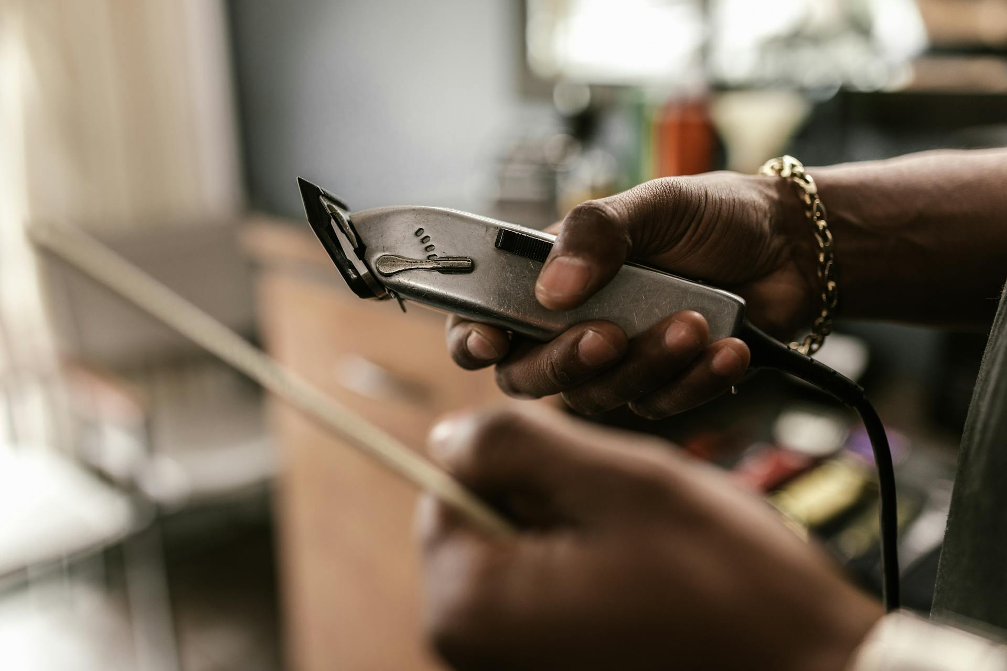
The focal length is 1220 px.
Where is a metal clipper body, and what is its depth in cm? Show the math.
Pixel: (491, 270)
Opposite edges: (316, 234), (739, 324)
Size in the image = sqrt((739 - 316)**2 + (324 - 234)**2) = 432 px
Real size ~ 13.9 cm
Distance from the camera = focal length * real size / size in the image = 1220 * 13.9 / 432 = 39.3 cm
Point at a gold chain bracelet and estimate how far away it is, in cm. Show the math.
Pixel: (823, 240)
Opposite edges: (794, 158), (821, 345)
Size in the image = sqrt((821 - 794)**2 + (345 - 158)**2) = 189 px
Real size ~ 7.3 cm
Distance from the camera = focal length * real size / size in the image = 1220 * 7.3 / 189 = 47.1 cm
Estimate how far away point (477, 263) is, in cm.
39.2
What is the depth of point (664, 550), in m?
0.46
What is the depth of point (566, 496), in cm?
50.4
